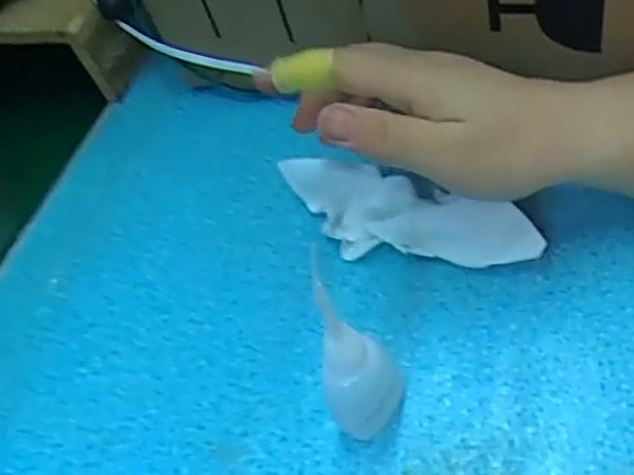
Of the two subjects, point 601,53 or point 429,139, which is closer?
point 429,139

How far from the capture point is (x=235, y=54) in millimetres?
457

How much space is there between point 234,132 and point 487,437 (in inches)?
9.86

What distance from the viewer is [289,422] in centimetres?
33.7

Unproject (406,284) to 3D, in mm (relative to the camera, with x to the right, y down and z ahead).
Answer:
(45, 24, 365)

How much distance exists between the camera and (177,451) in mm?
345

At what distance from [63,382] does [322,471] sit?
0.476 feet

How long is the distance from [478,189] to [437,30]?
0.122 meters

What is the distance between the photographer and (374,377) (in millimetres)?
296

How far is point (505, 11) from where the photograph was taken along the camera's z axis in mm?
363

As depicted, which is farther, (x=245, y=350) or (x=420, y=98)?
(x=245, y=350)

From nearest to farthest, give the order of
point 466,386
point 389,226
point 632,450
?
point 632,450 < point 466,386 < point 389,226

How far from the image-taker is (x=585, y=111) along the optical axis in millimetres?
293

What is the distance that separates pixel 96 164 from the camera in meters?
0.485

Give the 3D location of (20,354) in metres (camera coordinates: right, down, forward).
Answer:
(-0.151, 0.060, 0.401)

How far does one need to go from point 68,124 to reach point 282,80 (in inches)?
12.08

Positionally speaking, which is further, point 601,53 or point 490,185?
point 601,53

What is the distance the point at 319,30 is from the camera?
0.414 m

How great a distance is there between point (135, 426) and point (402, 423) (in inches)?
5.00

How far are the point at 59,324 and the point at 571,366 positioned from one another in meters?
0.264

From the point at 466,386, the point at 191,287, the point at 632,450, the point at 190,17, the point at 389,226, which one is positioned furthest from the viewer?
the point at 190,17

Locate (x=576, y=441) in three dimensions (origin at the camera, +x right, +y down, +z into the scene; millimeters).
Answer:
(109, 86, 297)

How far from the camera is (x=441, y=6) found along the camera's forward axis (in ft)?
1.214
